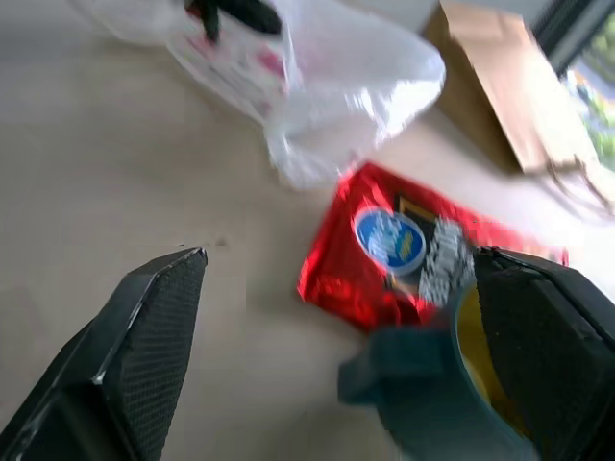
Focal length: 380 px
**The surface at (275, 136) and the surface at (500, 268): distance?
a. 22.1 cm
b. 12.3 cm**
a. 22.1 cm

